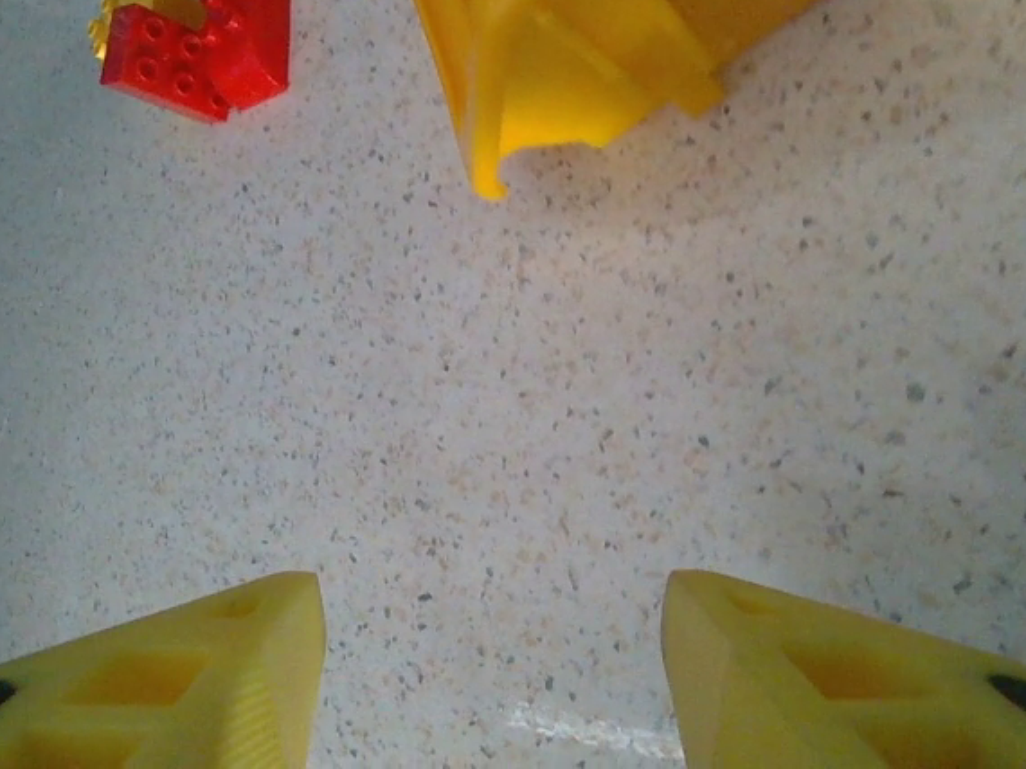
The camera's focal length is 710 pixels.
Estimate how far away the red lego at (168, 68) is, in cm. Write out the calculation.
Real size ≈ 3.4 cm
Opposite edges: (156, 102), (184, 26)
Apparent size = sqrt((184 - 156)^2 + (102 - 26)^2) = 81 px
Distance from the camera = focal length * real size / apparent size = 710 * 3.4 / 81 = 29.8 cm
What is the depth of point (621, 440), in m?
0.18
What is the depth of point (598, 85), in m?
0.16
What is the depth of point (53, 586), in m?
0.38
